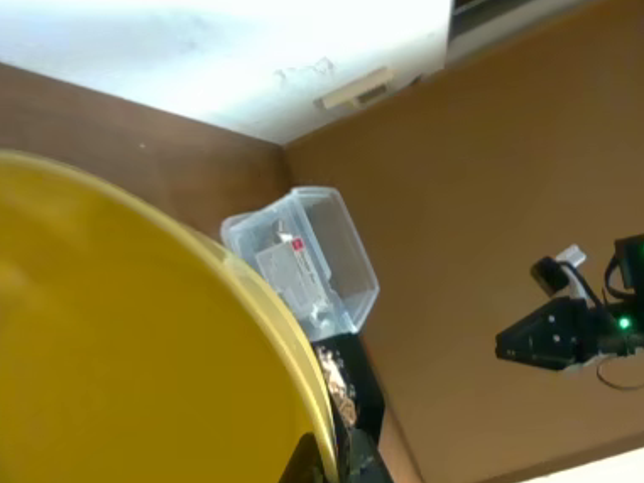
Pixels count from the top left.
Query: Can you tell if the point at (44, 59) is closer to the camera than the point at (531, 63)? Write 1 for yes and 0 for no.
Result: 1
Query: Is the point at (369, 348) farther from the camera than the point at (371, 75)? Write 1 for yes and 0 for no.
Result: 1
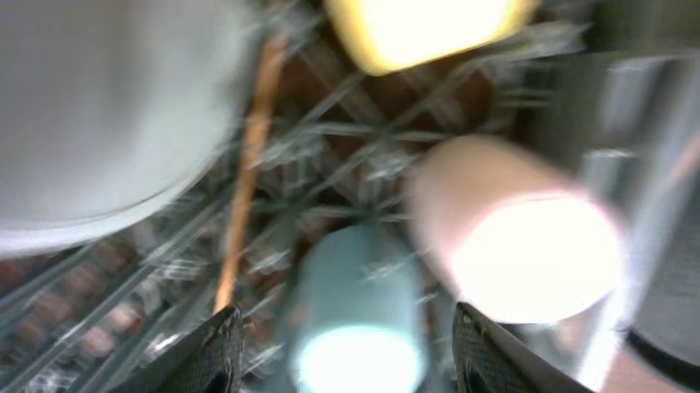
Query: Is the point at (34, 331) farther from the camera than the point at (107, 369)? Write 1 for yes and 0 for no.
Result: 1
